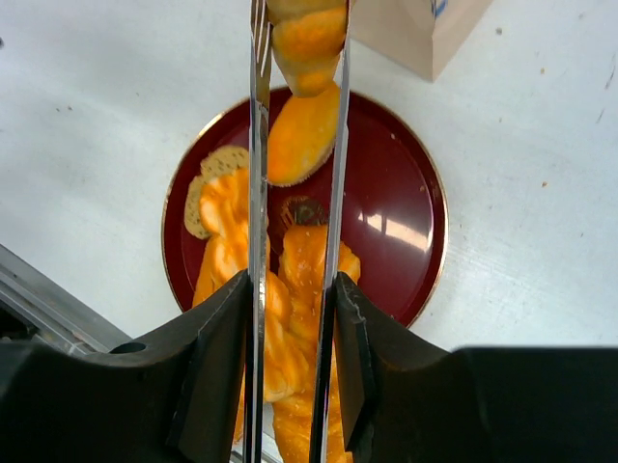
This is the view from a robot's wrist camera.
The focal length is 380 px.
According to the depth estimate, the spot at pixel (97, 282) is 0.467 metres from the camera.
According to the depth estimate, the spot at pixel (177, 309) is 0.437 metres from the camera.
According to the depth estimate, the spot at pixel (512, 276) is 0.356 metres from the camera.
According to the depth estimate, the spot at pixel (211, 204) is 0.375 metres from the camera.
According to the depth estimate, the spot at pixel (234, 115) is 0.419 metres from the camera.
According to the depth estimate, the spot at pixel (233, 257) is 0.344 metres from the camera.
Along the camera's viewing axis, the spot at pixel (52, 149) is 0.503 metres out.
